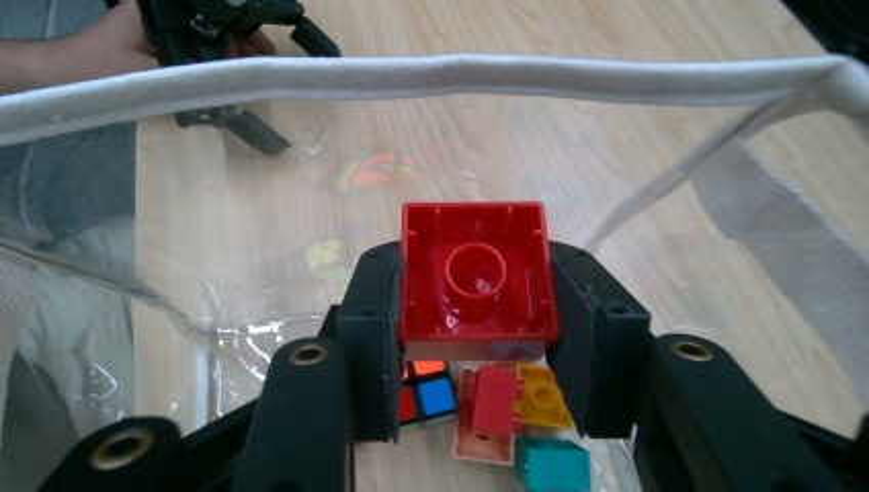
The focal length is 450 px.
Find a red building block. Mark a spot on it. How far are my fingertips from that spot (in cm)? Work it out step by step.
Where the fingertips would meet: at (468, 280), depth ≈ 11.2 cm
Red building block: at (462, 230), depth ≈ 11.3 cm
Ahead = object depth - fingertip depth = 11.3 - 11.2 = 0.1 cm
Right of the fingertips ≈ -0.2 cm
Down from the fingertips ≈ -1.3 cm
Total distance = sqrt(ahead^2 + right^2 + down^2) = sqrt(0.1^2 + (-0.2)^2 + (-1.3)^2) = 1.3 cm
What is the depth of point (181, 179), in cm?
32.3
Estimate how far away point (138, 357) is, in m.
0.267
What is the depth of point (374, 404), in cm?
7.6
